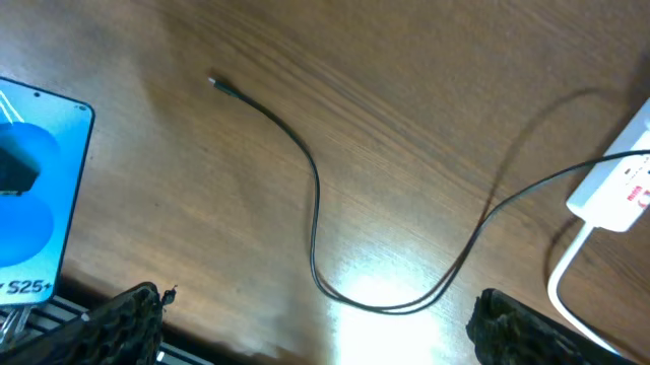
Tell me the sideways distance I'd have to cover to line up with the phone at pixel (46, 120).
left by 20.7 cm

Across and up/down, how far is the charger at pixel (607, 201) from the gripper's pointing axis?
right by 29.7 cm, down by 8.9 cm

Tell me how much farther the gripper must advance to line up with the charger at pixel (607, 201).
around 23.2 cm

